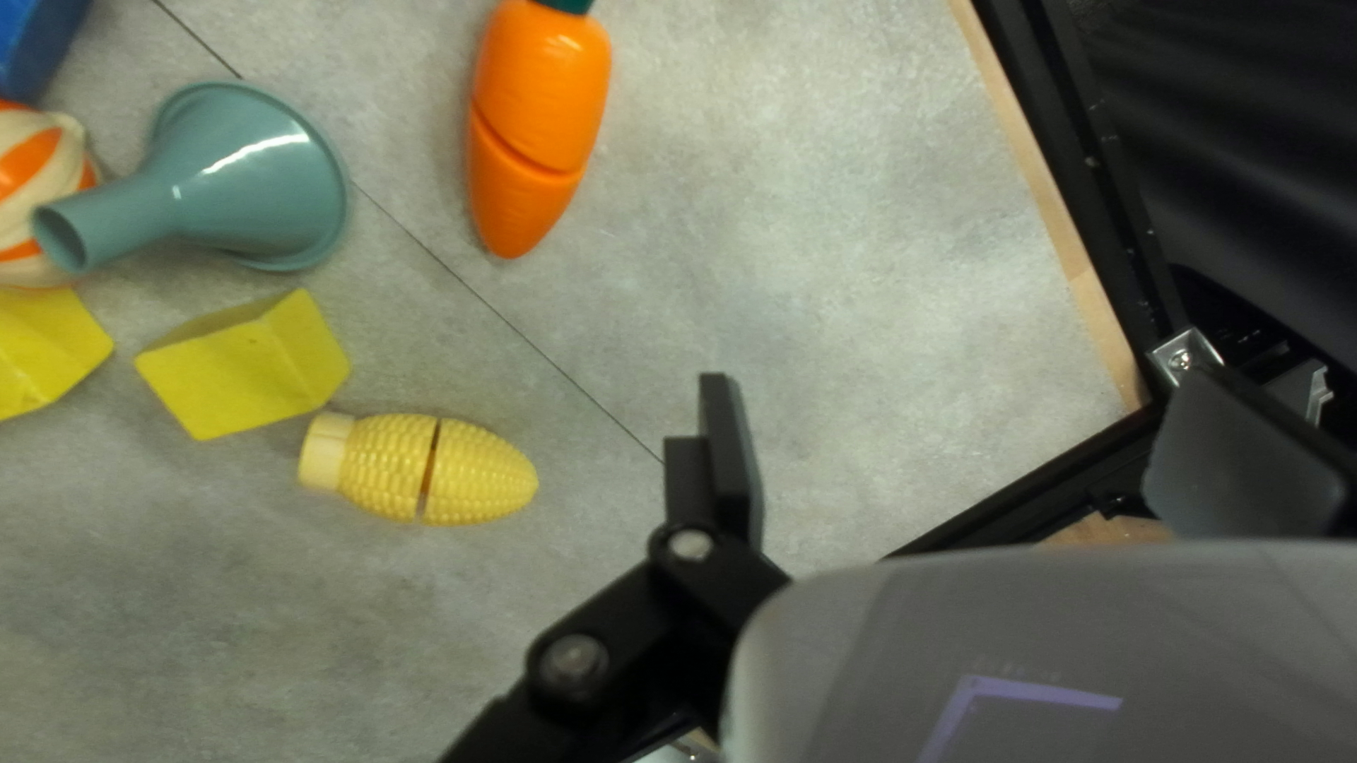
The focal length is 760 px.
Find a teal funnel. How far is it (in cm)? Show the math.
Pixel: (237, 189)
Edge pixels: (188, 86), (190, 241)
Size in pixels = √((190 − 188)² + (241 − 86)²) = 155 px
Actual size ≈ 4.2 cm
Depth = focal length × actual size / size in pixels = 760 × 4.2 / 155 = 20.6 cm
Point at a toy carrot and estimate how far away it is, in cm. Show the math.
Pixel: (539, 91)
Edge pixels: (469, 117), (595, 136)
Size in pixels = √((595 − 469)² + (136 − 117)²) = 127 px
Actual size ≈ 3.2 cm
Depth = focal length × actual size / size in pixels = 760 × 3.2 / 127 = 19.1 cm
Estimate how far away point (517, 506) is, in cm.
26.9
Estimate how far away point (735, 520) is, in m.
0.112
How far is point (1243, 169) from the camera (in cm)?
71.8
